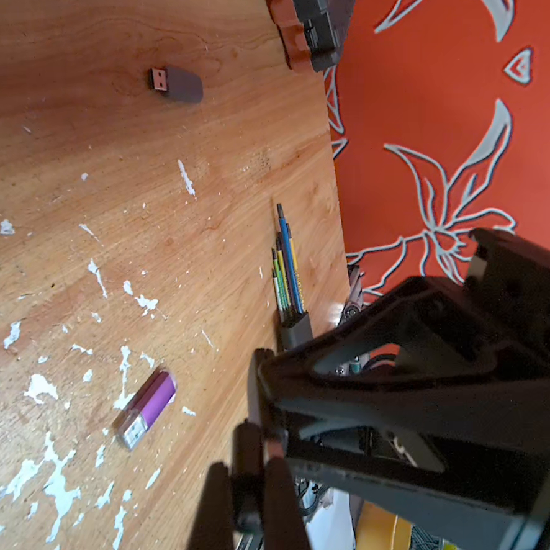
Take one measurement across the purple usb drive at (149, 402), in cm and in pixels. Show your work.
Actual size ~ 4.7 cm
Edges: (121, 439), (171, 375)
Size in the image = sqrt((171 - 121)**2 + (439 - 375)**2) = 81 px
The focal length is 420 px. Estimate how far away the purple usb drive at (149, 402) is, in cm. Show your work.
Distance from the camera = focal length * actual size / size in the image = 420 * 4.7 / 81 = 24.4 cm
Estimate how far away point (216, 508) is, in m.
0.079
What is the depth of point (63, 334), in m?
0.211
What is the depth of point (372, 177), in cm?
71.9
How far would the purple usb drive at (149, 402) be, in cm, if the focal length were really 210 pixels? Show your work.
Distance from the camera = focal length * actual size / size in the image = 210 * 4.7 / 81 = 12.2 cm
